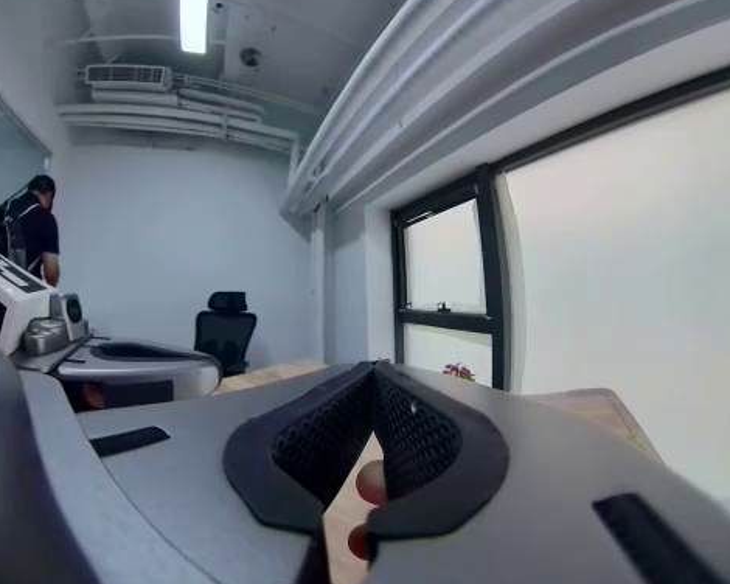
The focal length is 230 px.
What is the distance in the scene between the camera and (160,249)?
1.967 meters

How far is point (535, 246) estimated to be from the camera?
1.007 meters

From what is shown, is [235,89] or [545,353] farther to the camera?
[235,89]

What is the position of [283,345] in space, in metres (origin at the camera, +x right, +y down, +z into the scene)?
(-0.925, 0.627, 2.633)

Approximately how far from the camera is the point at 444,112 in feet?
3.178

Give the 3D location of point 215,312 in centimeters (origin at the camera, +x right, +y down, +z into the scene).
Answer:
(-127.1, 21.3, 183.5)

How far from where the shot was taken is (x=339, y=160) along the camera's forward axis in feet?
4.849

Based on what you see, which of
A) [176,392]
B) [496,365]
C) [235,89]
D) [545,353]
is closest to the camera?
[176,392]

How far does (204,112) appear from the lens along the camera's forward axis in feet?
5.628

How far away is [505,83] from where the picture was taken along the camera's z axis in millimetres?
662

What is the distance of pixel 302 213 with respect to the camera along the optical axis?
255.8 centimetres

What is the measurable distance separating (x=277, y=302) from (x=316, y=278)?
620 millimetres

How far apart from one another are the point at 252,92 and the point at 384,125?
6.723ft

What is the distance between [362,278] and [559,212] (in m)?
1.432

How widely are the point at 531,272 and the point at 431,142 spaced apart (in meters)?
0.911

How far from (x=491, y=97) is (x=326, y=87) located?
212.4cm

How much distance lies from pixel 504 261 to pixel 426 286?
698mm

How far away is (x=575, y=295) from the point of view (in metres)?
0.850

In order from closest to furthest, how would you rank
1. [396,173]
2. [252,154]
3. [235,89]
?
1. [396,173]
2. [235,89]
3. [252,154]

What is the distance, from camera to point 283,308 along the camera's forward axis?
8.659ft

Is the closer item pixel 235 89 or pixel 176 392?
pixel 176 392

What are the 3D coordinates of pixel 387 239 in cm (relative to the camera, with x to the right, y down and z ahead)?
(19.3, -44.0, 194.5)

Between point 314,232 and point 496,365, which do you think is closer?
point 496,365
